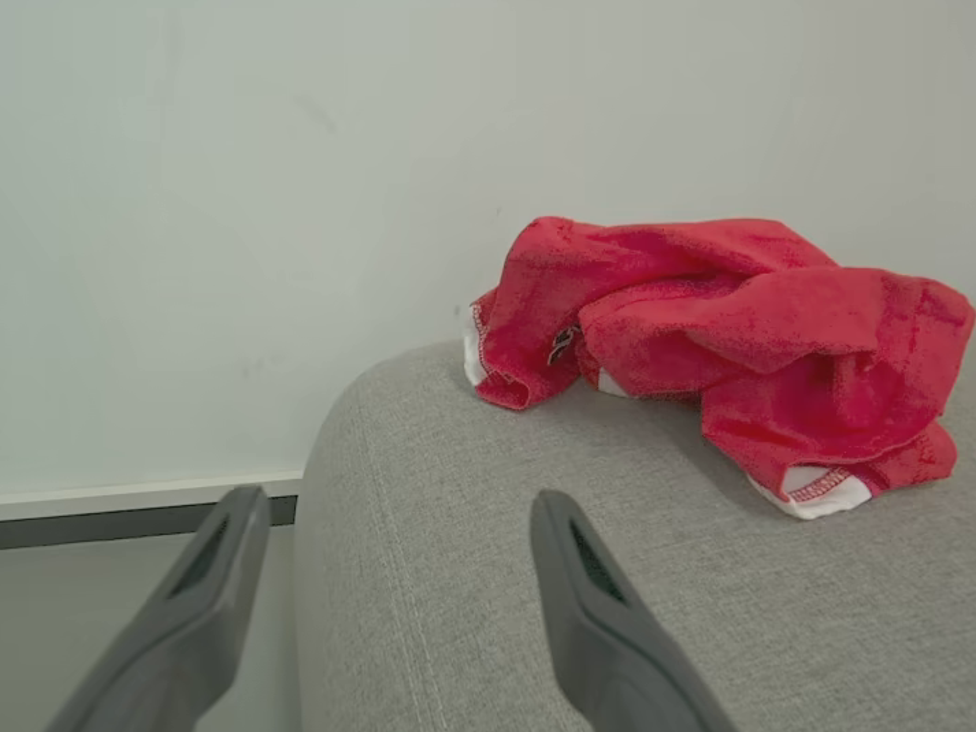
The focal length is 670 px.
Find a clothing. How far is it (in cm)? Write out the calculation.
Location: (704, 312)
Opposite edges: (505, 264), (940, 426)
Apparent size = sqrt((940 - 505)^2 + (426 - 264)^2) = 464 px
Actual size ≈ 18.1 cm
Distance = focal length * actual size / apparent size = 670 * 18.1 / 464 = 26.1 cm
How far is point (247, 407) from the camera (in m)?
0.689
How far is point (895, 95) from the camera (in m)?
0.611
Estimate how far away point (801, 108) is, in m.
0.604
